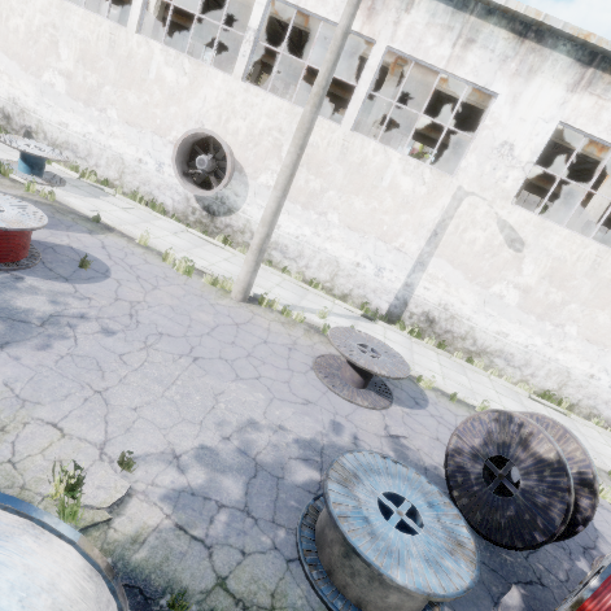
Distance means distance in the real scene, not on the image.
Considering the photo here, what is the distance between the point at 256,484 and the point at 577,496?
496cm

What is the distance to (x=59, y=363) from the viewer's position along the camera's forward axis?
628 centimetres

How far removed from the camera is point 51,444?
495cm

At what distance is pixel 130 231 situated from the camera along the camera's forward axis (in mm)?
12450

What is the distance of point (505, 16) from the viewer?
12.4 meters

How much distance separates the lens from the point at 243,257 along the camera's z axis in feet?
49.7

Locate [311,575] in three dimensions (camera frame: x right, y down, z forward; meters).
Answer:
(0.08, 3.15, 4.72)

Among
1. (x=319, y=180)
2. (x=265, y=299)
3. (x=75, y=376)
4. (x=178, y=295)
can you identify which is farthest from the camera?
(x=319, y=180)

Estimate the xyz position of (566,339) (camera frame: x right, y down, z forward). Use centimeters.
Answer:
(895, 119, 1427)

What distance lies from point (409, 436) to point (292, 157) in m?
6.96

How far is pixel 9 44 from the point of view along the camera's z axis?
616 inches

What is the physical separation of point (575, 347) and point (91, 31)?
65.9ft

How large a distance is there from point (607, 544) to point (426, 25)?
14.2m

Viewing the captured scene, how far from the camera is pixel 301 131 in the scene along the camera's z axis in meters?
9.99

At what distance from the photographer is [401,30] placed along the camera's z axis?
13013 mm

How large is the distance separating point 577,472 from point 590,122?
11.0 metres

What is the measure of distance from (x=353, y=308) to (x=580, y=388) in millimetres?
8473

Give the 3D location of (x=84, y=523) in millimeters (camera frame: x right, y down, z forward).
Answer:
(-2239, 2220, 4123)

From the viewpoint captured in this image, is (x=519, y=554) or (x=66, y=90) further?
(x=66, y=90)

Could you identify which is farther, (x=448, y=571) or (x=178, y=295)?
(x=178, y=295)

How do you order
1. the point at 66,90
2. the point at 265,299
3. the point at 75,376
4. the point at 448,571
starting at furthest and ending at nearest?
the point at 66,90
the point at 265,299
the point at 75,376
the point at 448,571

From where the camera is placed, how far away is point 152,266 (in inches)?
438

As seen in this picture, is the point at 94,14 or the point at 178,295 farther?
the point at 94,14
